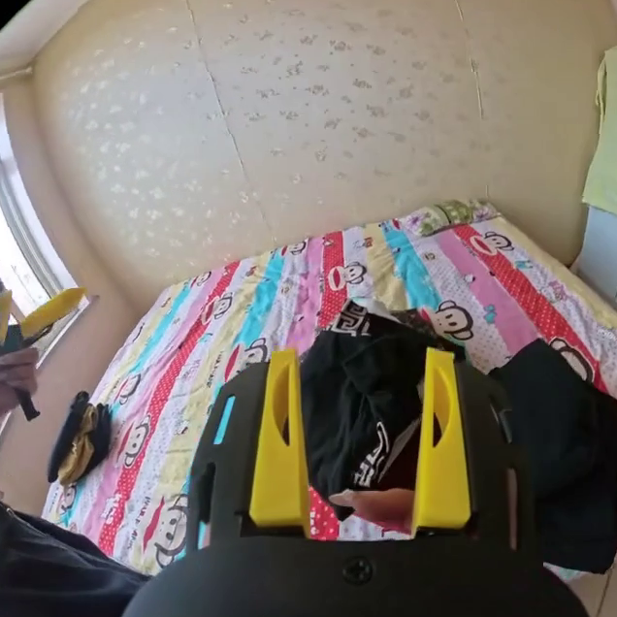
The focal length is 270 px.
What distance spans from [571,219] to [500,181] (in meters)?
0.794

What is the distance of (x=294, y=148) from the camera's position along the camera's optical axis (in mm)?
1740

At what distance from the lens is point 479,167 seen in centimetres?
155.8

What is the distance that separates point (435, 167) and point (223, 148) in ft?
4.851

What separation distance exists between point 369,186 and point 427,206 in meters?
0.433

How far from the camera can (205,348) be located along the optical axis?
140.1 cm

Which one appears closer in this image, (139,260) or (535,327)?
(535,327)

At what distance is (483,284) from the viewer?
1046mm

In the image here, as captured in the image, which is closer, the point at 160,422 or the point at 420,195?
the point at 160,422

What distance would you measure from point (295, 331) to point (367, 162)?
4.180 ft

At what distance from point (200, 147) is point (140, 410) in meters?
1.795

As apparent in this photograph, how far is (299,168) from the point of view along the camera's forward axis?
1807 millimetres

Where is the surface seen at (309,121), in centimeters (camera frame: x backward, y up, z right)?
(-163.0, 125.3, -3.7)

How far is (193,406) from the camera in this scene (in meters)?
1.103

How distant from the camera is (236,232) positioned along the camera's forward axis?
7.015 feet

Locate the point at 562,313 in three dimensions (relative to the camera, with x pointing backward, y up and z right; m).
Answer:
(-0.761, 0.027, 0.976)

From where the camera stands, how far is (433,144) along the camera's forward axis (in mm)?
1559

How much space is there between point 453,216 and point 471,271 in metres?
0.604

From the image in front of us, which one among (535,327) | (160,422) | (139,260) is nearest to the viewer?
(535,327)

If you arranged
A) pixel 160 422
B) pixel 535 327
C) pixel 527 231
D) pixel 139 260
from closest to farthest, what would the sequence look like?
1. pixel 535 327
2. pixel 160 422
3. pixel 527 231
4. pixel 139 260

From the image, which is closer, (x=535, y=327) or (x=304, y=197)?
(x=535, y=327)

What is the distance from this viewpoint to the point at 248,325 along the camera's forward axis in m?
1.418

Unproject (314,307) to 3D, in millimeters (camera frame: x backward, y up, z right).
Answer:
(-1338, 8, 30)
